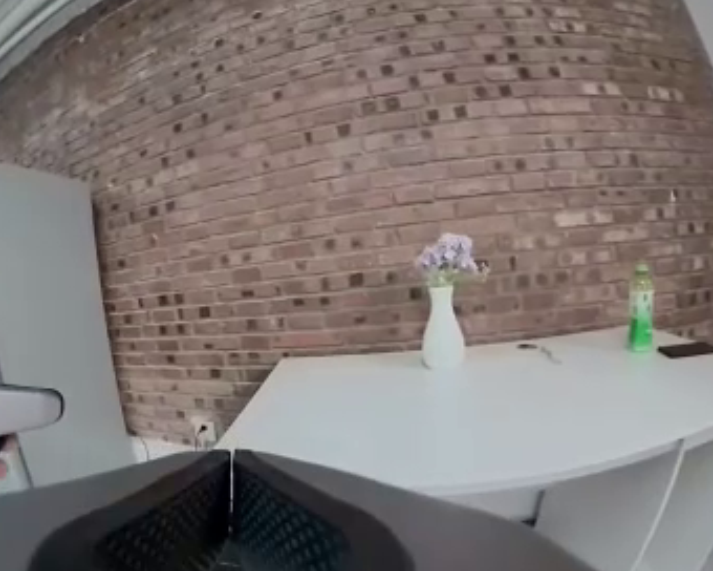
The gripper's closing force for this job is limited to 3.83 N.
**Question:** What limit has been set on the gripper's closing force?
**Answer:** 3.83 N

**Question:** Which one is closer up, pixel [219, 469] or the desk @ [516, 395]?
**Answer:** pixel [219, 469]

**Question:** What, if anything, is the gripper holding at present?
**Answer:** Nothing

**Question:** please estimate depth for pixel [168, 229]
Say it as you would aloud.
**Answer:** one hundred centimetres

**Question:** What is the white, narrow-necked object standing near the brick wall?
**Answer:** It is a vase containing pale purple flowers.

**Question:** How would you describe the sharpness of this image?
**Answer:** The image is somewhat soft, with fine details appearing slightly blurred.

